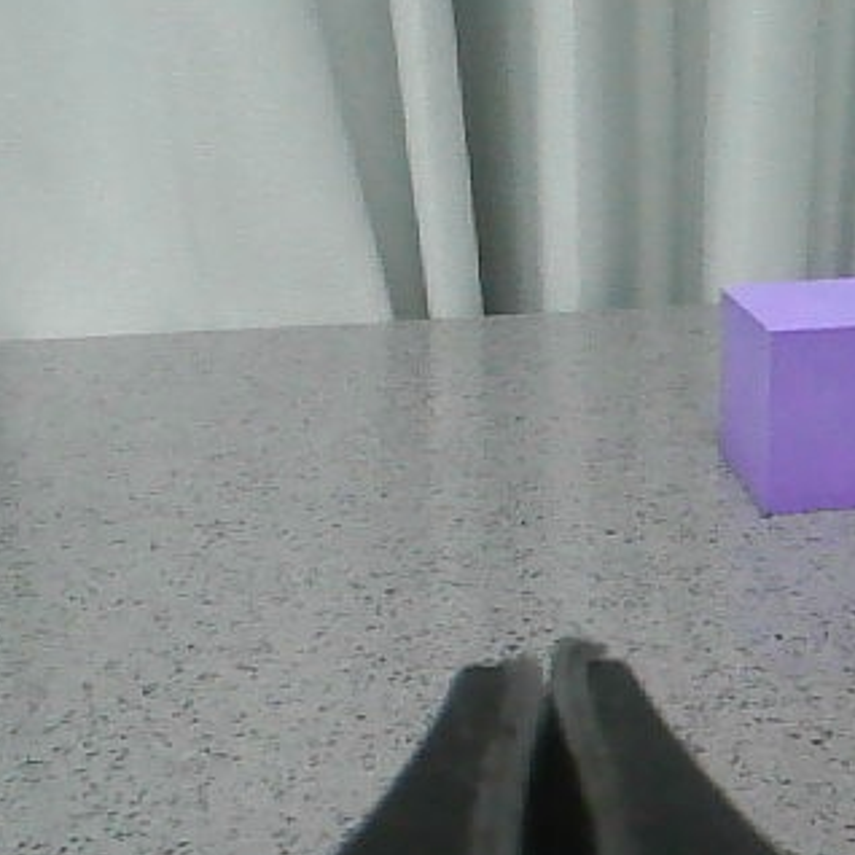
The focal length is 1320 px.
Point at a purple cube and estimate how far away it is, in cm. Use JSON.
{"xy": [840, 367], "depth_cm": 39.7}
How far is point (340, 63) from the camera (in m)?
0.630
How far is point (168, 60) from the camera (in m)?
0.610
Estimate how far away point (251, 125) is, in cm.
62.3
